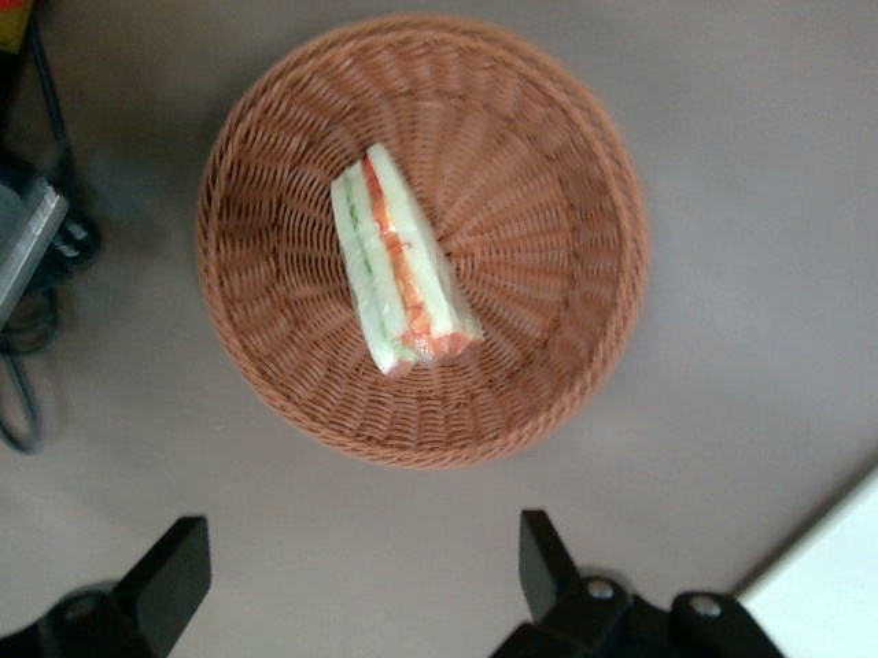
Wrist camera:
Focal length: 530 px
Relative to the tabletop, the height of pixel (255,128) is 1.7 in.
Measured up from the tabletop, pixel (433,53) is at 1.5 in.
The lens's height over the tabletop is 15.5 in.
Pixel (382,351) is 5.0 in above the tabletop.
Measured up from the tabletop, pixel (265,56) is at 0.0 in.
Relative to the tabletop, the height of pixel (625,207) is 2.0 in.
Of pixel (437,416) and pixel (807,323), pixel (807,323) is lower.
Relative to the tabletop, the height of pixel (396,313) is 4.7 in.
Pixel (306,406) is 1.6 in above the tabletop.
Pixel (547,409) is 2.1 in above the tabletop.
